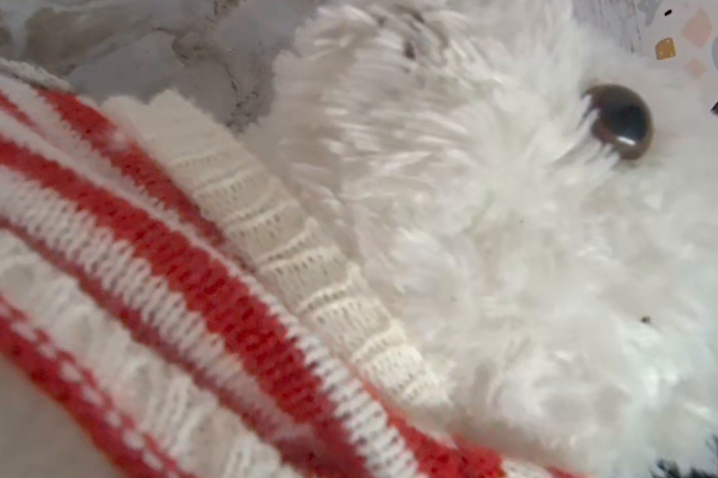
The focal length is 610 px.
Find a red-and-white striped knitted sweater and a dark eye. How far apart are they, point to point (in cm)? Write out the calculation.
Red-and-white striped knitted sweater: at (33, 210), depth ≈ 9.4 cm
Dark eye: at (619, 112), depth ≈ 11.4 cm
Gap in the image plane ≈ 10.2 cm
Depth gap = 11.4 - 9.4 = 2.0 cm
Total distance = sqrt(gap in the image plane^2 + depth gap^2) = sqrt(10.2^2 + 2.0^2) = 10.4 cm
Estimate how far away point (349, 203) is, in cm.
10.1
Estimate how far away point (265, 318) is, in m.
0.090
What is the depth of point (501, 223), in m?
0.107
